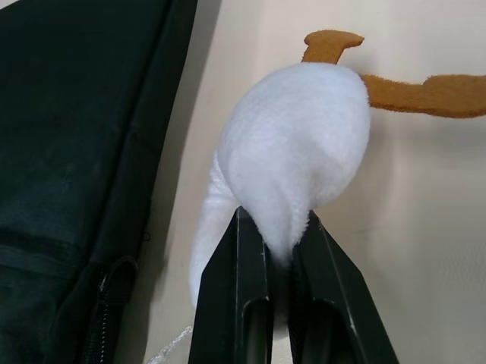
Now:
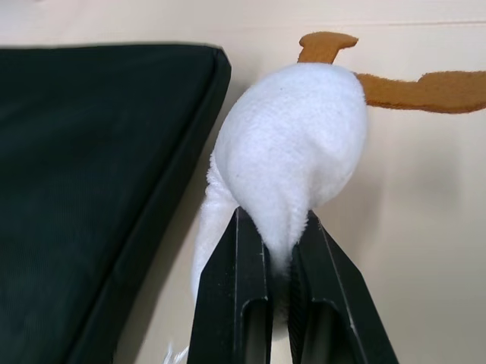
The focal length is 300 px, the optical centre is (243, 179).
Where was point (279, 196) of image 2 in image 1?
moved
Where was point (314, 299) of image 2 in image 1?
on the gripper
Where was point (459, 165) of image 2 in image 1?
out of view
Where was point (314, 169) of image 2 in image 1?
moved
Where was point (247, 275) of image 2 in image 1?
on the gripper
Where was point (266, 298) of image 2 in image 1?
on the gripper
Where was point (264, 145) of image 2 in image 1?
moved
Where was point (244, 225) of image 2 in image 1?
on the gripper
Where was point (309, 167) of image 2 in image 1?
moved
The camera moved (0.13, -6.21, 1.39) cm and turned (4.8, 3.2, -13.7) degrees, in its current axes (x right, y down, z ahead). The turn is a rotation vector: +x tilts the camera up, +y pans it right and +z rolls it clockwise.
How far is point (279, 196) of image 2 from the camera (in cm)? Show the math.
Same point in image 1: it moved, so can't triangulate
Depth by eye ≈ 7.0 cm
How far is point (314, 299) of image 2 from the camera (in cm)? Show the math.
Same point in image 1: it moves with the camera, so can't triangulate
Depth by eye ≈ 5.9 cm
